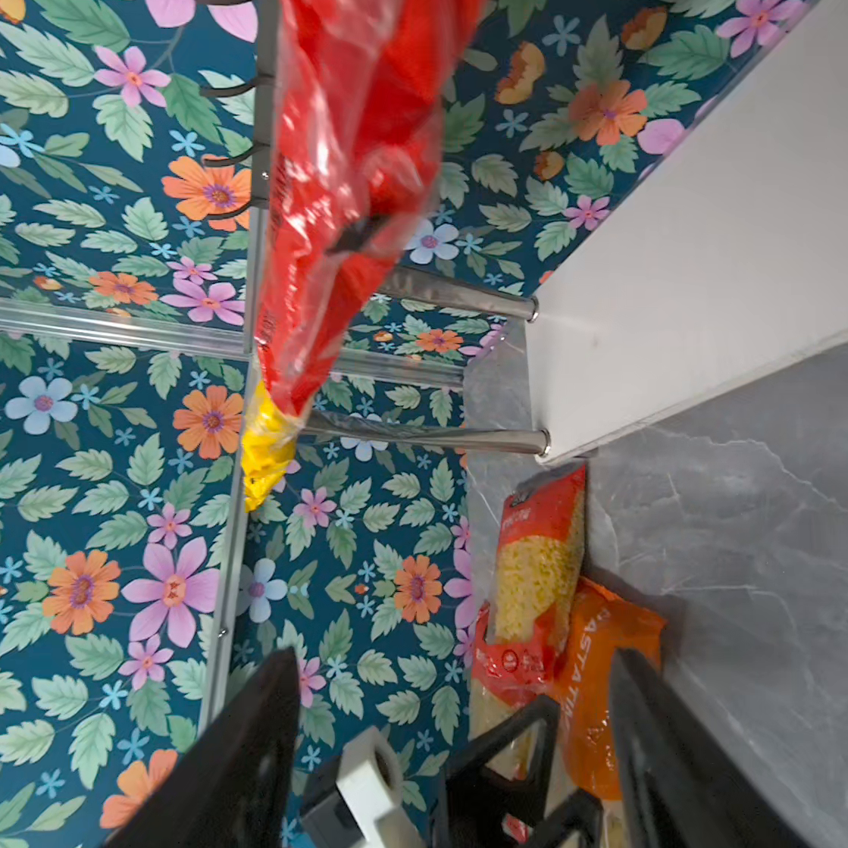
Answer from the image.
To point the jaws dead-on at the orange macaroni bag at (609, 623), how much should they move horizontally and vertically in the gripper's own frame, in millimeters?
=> Right by 156 mm, then down by 321 mm
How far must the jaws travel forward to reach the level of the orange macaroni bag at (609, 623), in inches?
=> Approx. 10.7 in
